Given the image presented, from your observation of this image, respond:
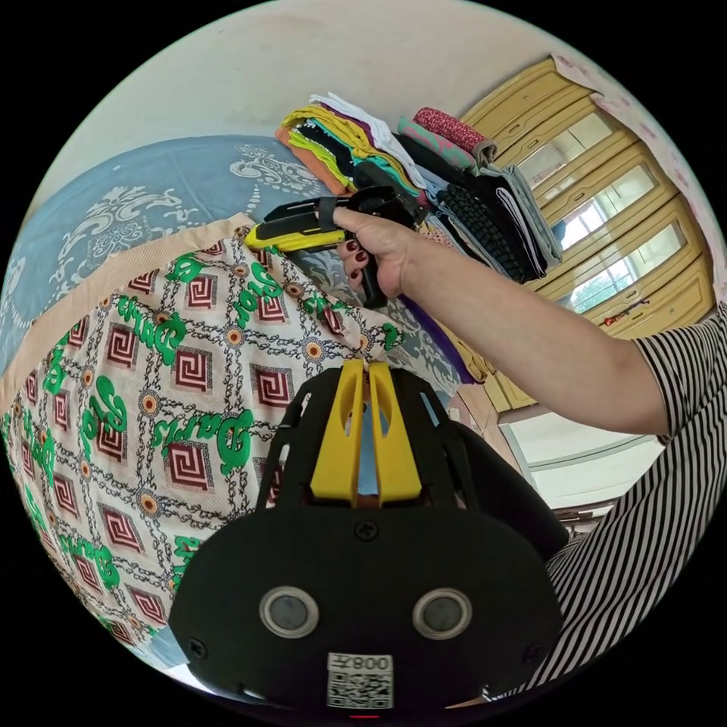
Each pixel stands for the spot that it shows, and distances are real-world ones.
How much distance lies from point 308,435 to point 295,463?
0.51 inches

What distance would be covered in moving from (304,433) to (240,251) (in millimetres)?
316

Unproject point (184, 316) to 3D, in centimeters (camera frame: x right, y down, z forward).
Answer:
(-22.1, -6.5, 19.8)

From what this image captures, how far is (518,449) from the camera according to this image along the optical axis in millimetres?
1804

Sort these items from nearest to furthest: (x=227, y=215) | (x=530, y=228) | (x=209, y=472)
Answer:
1. (x=209, y=472)
2. (x=227, y=215)
3. (x=530, y=228)

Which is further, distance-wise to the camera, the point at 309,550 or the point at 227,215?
the point at 227,215

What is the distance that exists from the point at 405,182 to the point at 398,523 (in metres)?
0.895

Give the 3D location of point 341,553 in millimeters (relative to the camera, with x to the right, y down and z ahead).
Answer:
(-6, 46, 42)

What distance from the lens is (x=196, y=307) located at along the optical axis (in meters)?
0.208

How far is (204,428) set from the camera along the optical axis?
173mm

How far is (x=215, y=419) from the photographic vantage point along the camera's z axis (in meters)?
0.183

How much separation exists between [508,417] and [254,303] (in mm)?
2244

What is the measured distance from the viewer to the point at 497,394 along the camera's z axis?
1819mm

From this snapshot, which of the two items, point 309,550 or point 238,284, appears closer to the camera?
point 309,550

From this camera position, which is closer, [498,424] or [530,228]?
[530,228]

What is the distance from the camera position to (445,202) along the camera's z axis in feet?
2.539

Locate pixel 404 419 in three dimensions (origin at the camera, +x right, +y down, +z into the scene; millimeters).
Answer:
(16, 21, 86)

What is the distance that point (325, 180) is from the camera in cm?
50.2

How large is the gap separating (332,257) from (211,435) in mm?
409

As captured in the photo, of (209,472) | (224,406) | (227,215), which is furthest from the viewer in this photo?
(227,215)

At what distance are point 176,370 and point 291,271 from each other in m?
0.203

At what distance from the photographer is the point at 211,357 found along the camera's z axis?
20.3 centimetres

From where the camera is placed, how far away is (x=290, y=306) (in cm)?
26.5
